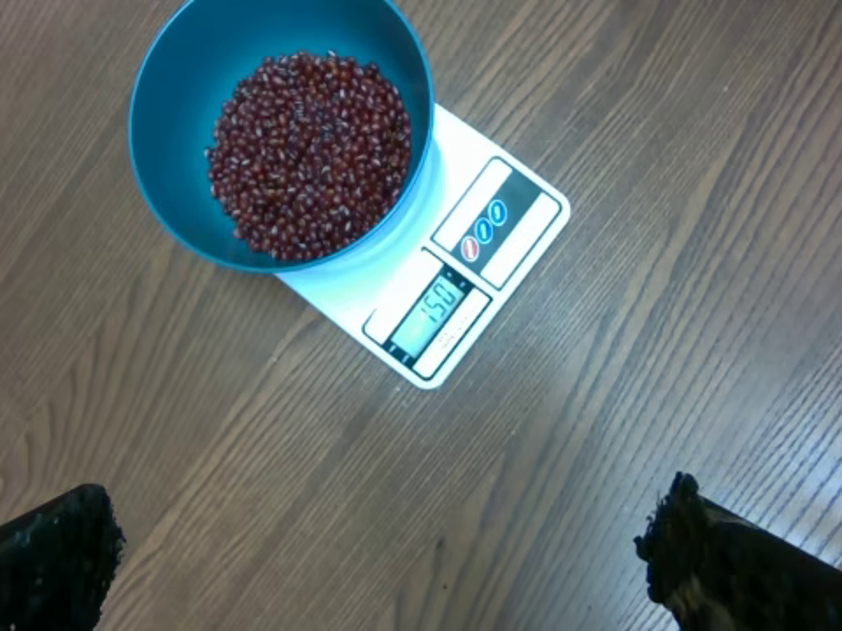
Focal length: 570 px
Q1. Compute the distance along the gripper's forward axis from the finger tips to the deep blue bowl at (220, 35).
A1. That'd be 30.1 cm.

Q2. pointing line of jaws within 5.1 cm of the white scale at (414, 291)
A2. No

Q3. to reach the deep blue bowl at (220, 35) do the jaws go right?
A3. No

Q4. How far does the TCP still need to travel forward to reach the level of the white scale at (414, 291)?
A4. 26.4 cm.

Q5. Up-down offset from the TCP line to the deep blue bowl at (220, 35), per the wrist camera?
A5. Estimate: 7.4 cm up.

